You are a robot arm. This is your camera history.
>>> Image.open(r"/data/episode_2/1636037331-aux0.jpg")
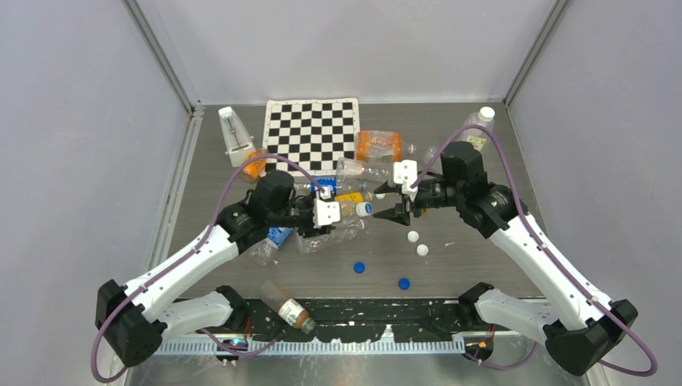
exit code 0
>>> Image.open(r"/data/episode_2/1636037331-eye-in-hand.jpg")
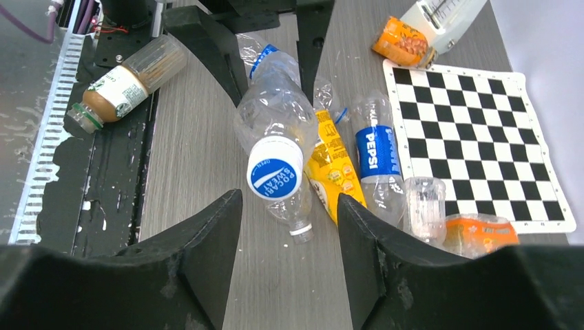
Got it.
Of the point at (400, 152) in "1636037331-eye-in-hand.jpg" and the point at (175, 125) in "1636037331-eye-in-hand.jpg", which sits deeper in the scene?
Of the point at (400, 152) in "1636037331-eye-in-hand.jpg" and the point at (175, 125) in "1636037331-eye-in-hand.jpg", the more distant from the viewpoint is the point at (400, 152) in "1636037331-eye-in-hand.jpg".

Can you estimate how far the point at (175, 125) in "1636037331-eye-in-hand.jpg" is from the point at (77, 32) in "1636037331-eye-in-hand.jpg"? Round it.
The straight-line distance between the point at (77, 32) in "1636037331-eye-in-hand.jpg" and the point at (175, 125) in "1636037331-eye-in-hand.jpg" is 21 cm.

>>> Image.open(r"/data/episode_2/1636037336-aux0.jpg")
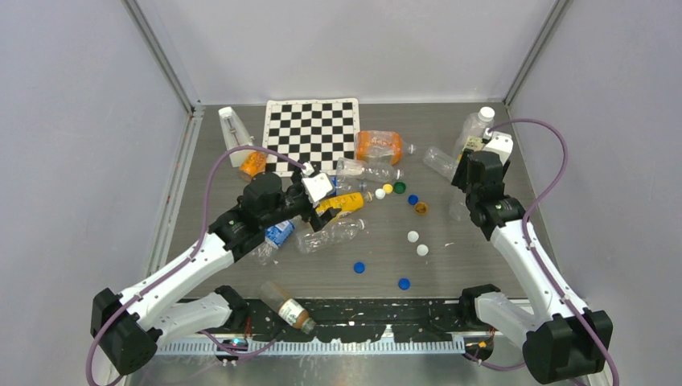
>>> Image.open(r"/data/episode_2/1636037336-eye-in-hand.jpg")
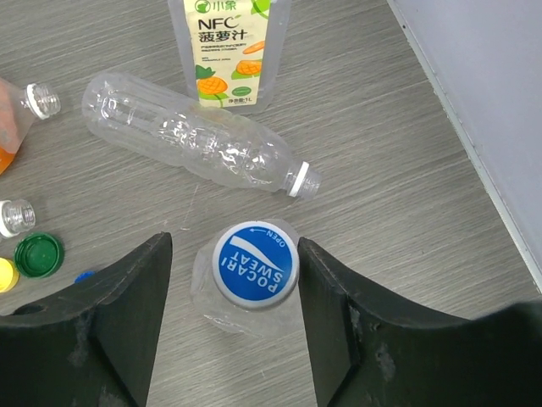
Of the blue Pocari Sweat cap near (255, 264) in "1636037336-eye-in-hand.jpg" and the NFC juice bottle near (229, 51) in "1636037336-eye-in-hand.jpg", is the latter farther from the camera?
yes

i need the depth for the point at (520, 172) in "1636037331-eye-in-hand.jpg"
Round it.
The point at (520, 172) in "1636037331-eye-in-hand.jpg" lies at roughly 55 cm from the camera.

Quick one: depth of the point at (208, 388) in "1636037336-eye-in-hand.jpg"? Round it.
The camera is separated from the point at (208, 388) in "1636037336-eye-in-hand.jpg" by 30 cm.

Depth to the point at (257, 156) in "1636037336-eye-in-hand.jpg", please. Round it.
The estimated depth of the point at (257, 156) in "1636037336-eye-in-hand.jpg" from the camera is 29 cm.

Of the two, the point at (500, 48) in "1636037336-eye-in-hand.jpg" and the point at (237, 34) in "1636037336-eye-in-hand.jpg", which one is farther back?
Seen from the camera, of the point at (500, 48) in "1636037336-eye-in-hand.jpg" and the point at (237, 34) in "1636037336-eye-in-hand.jpg" the further one is the point at (500, 48) in "1636037336-eye-in-hand.jpg".

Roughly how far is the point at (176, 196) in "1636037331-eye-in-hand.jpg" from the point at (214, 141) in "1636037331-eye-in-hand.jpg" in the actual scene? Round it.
In the real scene, the point at (176, 196) in "1636037331-eye-in-hand.jpg" and the point at (214, 141) in "1636037331-eye-in-hand.jpg" are separated by 9 cm, point to point.

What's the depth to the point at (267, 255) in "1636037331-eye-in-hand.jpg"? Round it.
The depth of the point at (267, 255) in "1636037331-eye-in-hand.jpg" is 40 cm.

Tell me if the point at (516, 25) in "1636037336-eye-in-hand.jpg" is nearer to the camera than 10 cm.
no

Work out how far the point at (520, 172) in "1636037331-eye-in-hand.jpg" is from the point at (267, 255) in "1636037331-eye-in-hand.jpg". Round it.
Going straight from the point at (520, 172) in "1636037331-eye-in-hand.jpg" to the point at (267, 255) in "1636037331-eye-in-hand.jpg" covers 49 cm.

